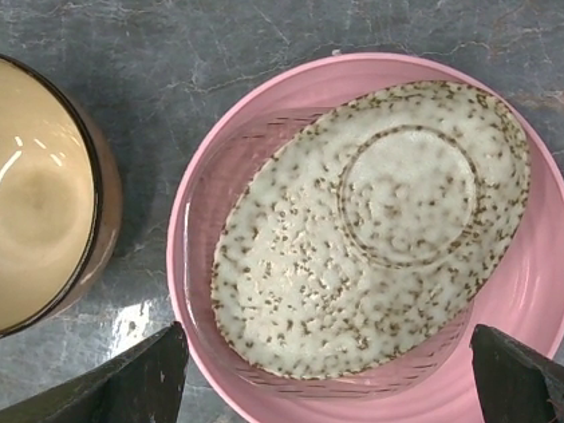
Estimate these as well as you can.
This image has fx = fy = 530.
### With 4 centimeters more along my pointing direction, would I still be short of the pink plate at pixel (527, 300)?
yes

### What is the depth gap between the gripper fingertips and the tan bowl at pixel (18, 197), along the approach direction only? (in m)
Estimated 0.133 meters.

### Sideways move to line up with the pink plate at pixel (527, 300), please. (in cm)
That's 10.1 centimeters to the right.

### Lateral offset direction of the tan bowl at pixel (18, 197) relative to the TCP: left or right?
Confirmed: left.

